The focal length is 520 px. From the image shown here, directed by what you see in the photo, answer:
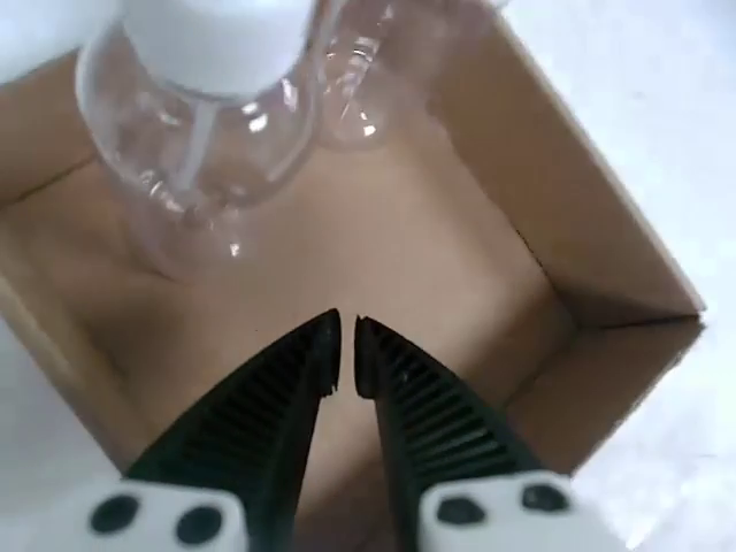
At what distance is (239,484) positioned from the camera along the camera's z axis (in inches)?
3.34

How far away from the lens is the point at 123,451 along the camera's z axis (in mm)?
121

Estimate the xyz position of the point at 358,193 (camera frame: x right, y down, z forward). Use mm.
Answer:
(-8, -34, 209)

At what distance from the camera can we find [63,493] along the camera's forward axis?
6.55 inches

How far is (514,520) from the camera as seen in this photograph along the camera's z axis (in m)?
0.07

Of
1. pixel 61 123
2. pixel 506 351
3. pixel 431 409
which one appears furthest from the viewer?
pixel 506 351

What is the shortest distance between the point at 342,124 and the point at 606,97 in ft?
0.41

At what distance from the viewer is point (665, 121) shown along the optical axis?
248mm

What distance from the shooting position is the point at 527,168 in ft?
0.64

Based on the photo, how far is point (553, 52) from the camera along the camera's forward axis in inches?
9.17

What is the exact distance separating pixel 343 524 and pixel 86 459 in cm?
9.0

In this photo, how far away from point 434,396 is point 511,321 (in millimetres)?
123

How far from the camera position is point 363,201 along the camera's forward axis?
0.21 m

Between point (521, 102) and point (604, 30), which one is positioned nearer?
point (521, 102)

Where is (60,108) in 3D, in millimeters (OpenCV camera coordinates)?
(-92, -49, 151)

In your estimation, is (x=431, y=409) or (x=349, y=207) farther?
(x=349, y=207)

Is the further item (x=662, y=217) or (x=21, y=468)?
(x=662, y=217)

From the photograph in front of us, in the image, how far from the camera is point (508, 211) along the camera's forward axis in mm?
219

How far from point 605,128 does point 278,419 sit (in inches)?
8.03

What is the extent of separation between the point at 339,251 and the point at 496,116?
0.254 feet

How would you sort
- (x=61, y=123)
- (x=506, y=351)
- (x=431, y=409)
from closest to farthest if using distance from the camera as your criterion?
(x=431, y=409) < (x=61, y=123) < (x=506, y=351)

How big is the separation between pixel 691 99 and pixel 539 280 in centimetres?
13.0

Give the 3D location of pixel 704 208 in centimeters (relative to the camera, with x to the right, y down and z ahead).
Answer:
(15.1, -3.2, 24.2)
